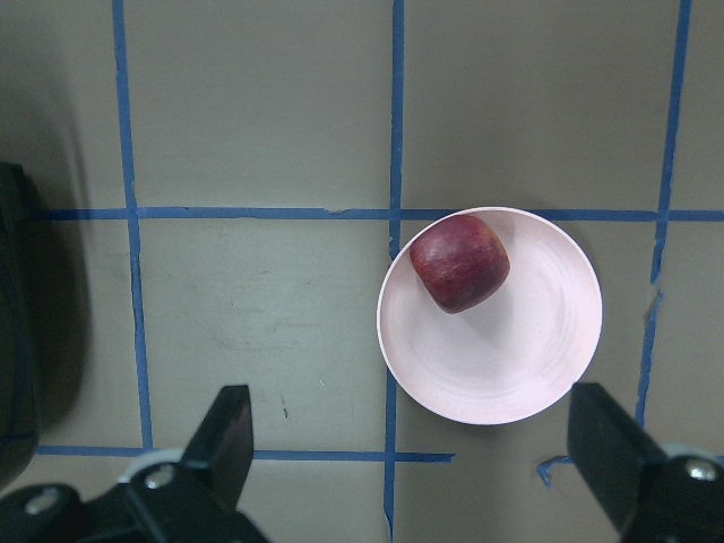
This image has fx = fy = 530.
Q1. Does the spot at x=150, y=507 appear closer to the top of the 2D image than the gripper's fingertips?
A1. No

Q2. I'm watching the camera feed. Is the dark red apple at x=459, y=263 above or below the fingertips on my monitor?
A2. Above

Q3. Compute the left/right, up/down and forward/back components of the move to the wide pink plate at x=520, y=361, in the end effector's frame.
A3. 12.0 cm to the right, 11.4 cm down, 31.9 cm forward

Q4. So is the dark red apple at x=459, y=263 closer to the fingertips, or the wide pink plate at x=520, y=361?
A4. The dark red apple

